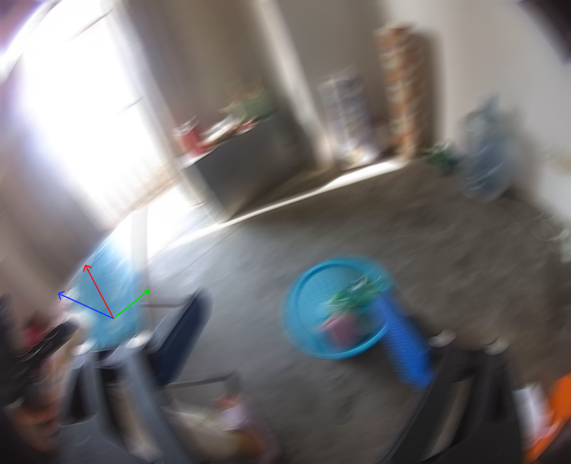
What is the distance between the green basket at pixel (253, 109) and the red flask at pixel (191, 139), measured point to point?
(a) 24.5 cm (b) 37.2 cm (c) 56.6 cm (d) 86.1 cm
b
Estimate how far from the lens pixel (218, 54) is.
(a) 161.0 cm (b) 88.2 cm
b
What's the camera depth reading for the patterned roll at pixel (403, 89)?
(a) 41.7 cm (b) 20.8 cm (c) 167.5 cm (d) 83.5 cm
d
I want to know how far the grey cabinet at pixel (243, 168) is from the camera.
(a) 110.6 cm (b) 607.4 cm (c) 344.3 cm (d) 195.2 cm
a
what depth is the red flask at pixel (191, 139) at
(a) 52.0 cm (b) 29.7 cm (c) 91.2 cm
c
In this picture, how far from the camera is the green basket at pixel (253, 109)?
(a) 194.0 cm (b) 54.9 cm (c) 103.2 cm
c
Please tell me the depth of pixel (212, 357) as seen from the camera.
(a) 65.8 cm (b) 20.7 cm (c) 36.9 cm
a
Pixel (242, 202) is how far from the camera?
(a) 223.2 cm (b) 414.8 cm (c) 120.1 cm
c
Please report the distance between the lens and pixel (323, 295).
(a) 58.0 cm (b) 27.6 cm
a
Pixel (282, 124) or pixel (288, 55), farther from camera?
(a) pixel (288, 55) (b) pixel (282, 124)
b
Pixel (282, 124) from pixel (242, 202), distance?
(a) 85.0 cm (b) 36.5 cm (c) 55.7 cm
c
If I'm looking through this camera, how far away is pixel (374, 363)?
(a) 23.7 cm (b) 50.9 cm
b
